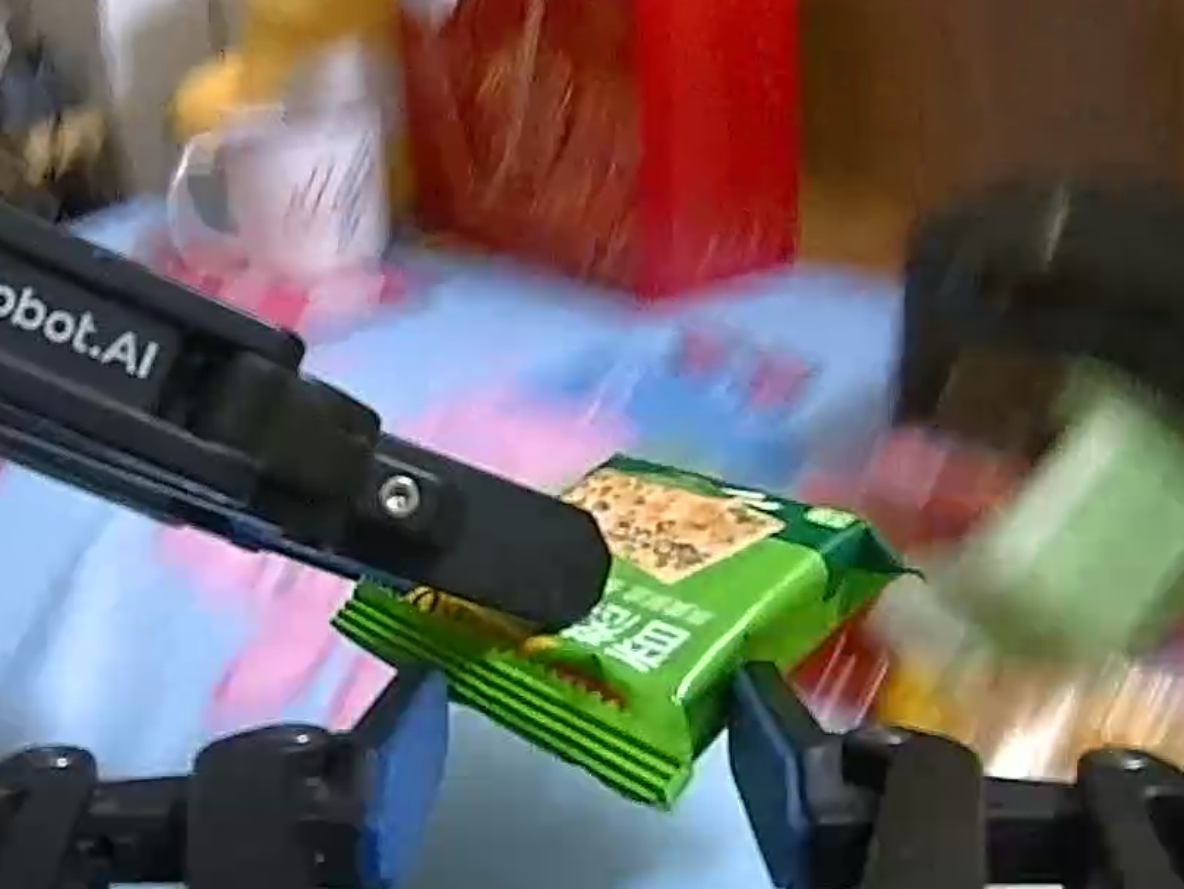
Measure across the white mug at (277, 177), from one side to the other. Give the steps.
Real size ≈ 8.6 cm
Edges: (275, 108), (281, 275)
Apparent size = √((281 - 275)² + (275 - 108)²) = 167 px
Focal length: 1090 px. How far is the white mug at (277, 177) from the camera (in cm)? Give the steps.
Distance = focal length · real size / apparent size = 1090 · 8.6 / 167 = 56.1 cm
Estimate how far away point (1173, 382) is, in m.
0.243
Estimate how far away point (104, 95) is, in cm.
79.2
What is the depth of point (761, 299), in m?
0.484
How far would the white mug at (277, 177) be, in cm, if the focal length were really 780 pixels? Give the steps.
Distance = focal length · real size / apparent size = 780 · 8.6 / 167 = 40.2 cm
